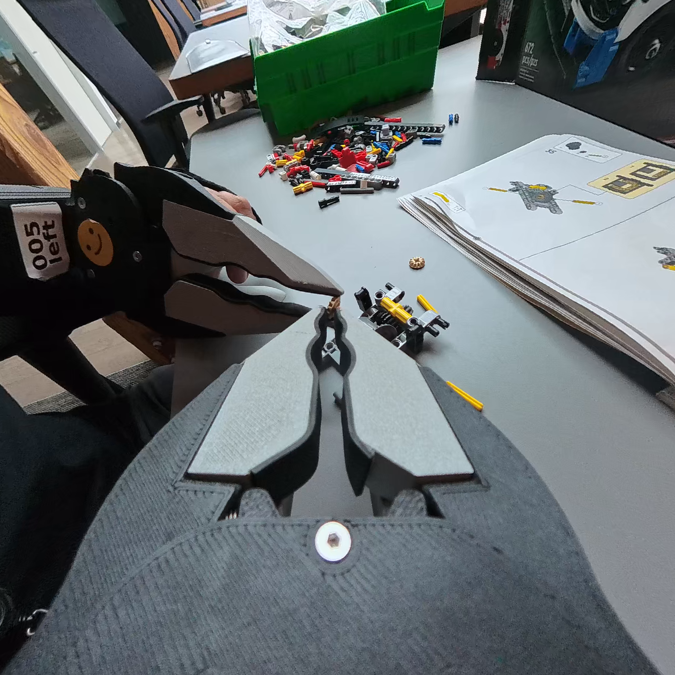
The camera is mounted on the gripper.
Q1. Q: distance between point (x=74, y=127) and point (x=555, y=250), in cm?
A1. Approx. 499.9 cm.

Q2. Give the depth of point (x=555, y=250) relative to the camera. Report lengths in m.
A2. Approx. 0.220 m.

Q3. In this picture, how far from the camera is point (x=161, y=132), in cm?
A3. Approx. 122.2 cm.

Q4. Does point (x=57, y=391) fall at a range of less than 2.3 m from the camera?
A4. Yes.

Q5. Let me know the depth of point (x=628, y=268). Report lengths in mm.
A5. Approx. 198 mm.

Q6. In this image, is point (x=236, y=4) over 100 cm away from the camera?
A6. Yes.

